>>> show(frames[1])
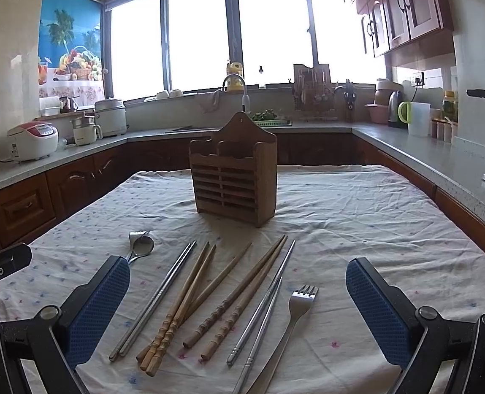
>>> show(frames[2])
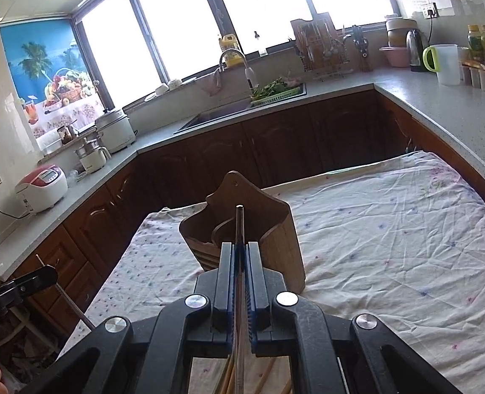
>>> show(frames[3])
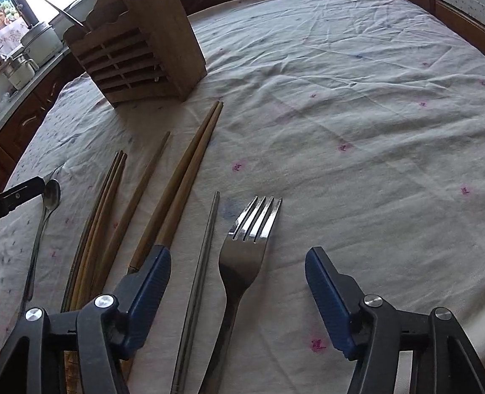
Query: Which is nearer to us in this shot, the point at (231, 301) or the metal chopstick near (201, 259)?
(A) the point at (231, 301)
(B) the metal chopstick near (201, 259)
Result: A
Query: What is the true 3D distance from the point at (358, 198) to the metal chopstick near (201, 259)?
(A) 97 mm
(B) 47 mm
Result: A
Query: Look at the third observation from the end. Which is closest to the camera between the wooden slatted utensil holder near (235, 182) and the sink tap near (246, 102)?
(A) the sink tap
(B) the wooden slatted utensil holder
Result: B
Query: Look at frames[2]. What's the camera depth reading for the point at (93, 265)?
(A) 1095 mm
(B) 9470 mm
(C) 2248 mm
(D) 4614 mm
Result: A
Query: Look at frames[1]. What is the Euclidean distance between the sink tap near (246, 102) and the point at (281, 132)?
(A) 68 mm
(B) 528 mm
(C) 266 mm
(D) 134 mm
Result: B
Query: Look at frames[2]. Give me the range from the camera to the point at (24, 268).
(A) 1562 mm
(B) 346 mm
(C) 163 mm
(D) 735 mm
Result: D
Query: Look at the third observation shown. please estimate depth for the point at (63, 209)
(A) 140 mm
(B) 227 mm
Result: B
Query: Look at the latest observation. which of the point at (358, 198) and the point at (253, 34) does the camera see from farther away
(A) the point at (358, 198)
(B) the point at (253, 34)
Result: B
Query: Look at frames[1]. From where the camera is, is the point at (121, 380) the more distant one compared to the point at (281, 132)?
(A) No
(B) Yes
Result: A
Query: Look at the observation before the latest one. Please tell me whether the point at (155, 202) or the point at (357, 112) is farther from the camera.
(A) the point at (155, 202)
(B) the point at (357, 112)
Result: A
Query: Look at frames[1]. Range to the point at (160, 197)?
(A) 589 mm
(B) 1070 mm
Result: A
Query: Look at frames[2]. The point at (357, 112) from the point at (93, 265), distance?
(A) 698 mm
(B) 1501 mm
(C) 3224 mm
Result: B
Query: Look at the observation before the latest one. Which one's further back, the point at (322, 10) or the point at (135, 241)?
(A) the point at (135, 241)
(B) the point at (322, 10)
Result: B
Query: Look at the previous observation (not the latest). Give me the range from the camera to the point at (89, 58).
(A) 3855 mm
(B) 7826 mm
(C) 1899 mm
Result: C
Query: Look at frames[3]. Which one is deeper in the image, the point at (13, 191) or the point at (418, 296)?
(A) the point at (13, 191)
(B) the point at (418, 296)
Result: A
